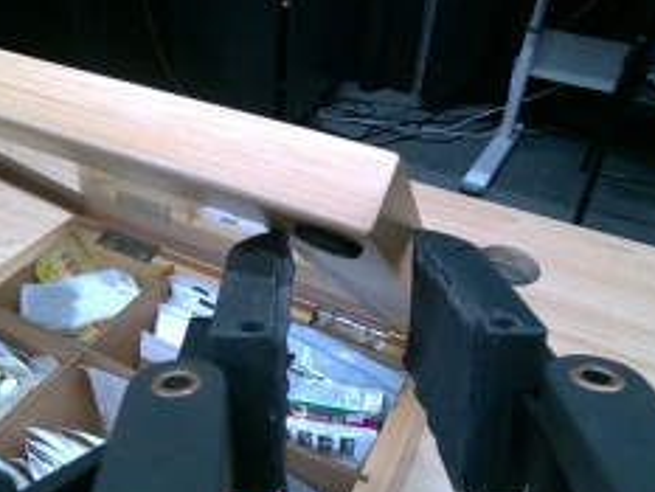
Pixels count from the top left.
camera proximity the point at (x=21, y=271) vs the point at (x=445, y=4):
point at (x=21, y=271)
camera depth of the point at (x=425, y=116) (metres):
2.28
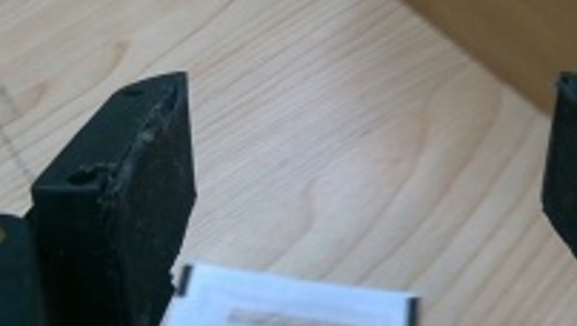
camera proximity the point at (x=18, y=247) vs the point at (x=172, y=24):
point at (x=18, y=247)
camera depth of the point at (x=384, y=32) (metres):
0.23
